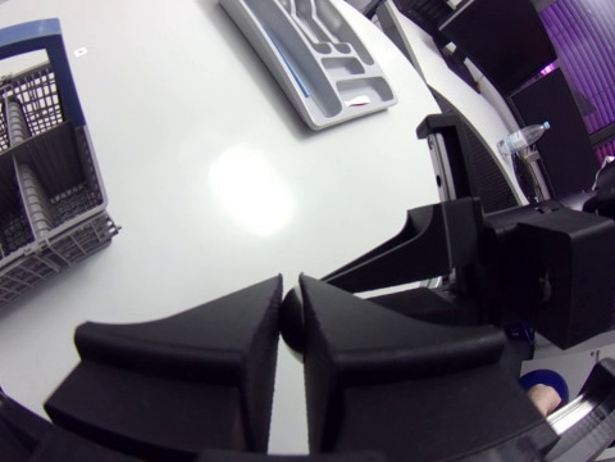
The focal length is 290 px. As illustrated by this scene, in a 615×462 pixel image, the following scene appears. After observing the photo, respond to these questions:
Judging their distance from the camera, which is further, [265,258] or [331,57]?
[331,57]

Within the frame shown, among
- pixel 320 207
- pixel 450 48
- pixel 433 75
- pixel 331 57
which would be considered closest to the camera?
pixel 320 207

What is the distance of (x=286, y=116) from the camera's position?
0.411 m

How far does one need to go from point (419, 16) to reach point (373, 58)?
79.7cm

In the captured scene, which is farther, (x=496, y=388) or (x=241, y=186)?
(x=241, y=186)

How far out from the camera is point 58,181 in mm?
188

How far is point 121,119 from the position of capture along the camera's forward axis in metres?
0.272

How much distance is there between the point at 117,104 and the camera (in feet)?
0.889

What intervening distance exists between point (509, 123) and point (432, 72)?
108.8 cm

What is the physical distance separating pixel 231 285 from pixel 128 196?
14.7cm

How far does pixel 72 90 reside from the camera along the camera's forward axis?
4.41 inches

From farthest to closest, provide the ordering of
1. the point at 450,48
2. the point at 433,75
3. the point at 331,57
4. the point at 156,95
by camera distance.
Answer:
the point at 450,48 → the point at 433,75 → the point at 331,57 → the point at 156,95

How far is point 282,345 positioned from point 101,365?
0.989 feet

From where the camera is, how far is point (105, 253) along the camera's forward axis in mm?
237

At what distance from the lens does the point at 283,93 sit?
1.384 ft

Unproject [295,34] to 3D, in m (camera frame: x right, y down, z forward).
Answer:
(-0.017, -0.338, 0.418)

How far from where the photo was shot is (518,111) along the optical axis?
3.881 ft

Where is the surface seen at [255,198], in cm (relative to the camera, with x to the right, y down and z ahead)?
(-6.3, -4.0, 34.8)

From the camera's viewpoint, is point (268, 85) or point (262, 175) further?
point (268, 85)

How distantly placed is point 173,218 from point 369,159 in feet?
1.124

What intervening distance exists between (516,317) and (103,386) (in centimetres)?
14.9

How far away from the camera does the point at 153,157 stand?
28.7cm

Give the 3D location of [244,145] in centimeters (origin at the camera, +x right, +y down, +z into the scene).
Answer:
(-8.2, -11.0, 35.7)
